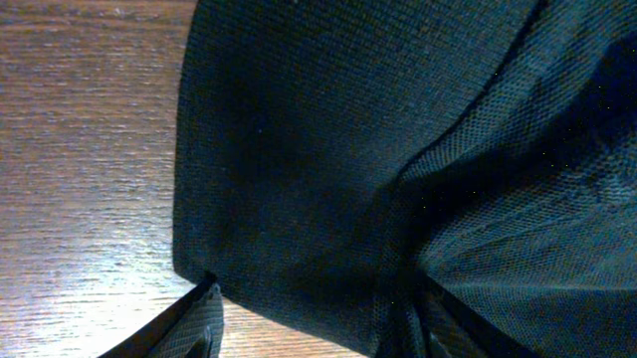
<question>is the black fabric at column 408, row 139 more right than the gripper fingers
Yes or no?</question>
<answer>yes</answer>
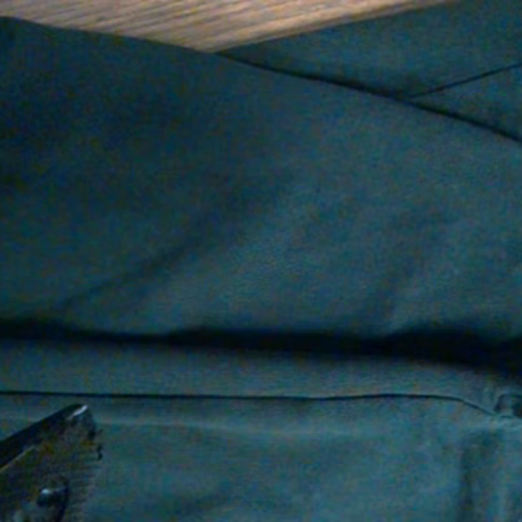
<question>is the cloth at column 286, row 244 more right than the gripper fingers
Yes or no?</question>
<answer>no</answer>
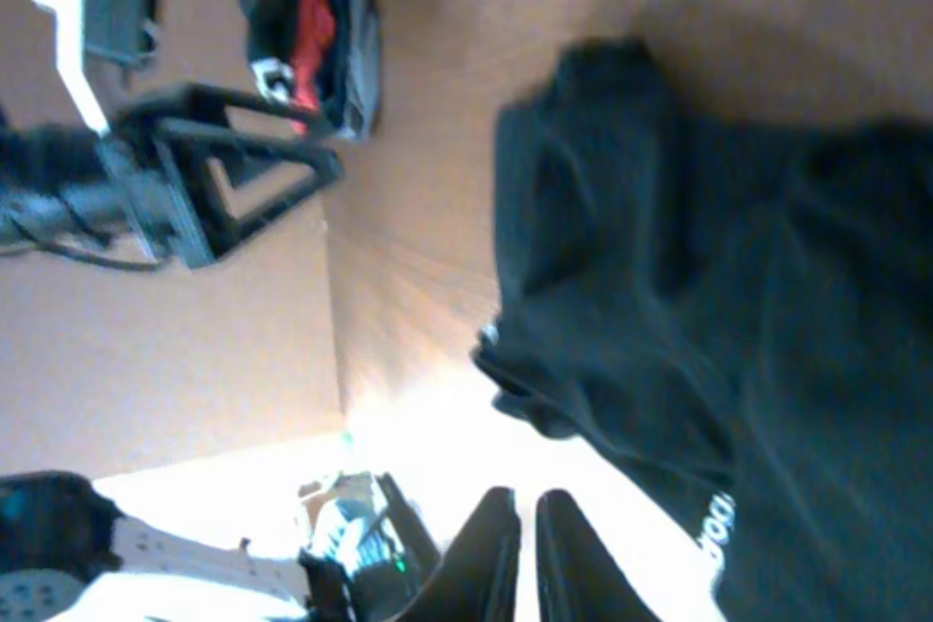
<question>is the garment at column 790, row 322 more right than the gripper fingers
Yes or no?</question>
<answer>yes</answer>
